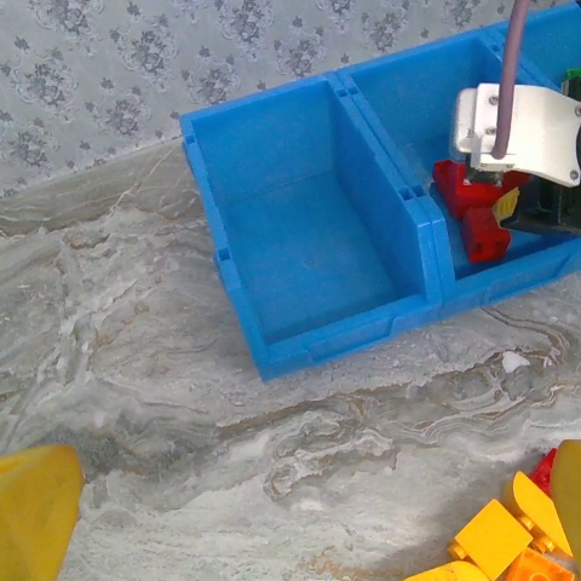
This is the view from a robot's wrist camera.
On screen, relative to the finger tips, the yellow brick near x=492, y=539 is lower.
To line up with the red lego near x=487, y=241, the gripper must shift right.
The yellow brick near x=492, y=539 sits 269 millimetres from the gripper's fingertips.
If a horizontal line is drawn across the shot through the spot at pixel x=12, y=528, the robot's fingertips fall above it.
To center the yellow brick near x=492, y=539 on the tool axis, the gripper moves 116 millimetres to the right and 201 millimetres down.
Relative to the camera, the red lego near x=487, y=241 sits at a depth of 422 millimetres.
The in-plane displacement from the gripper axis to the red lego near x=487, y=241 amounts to 156 millimetres to the right and 70 millimetres down.
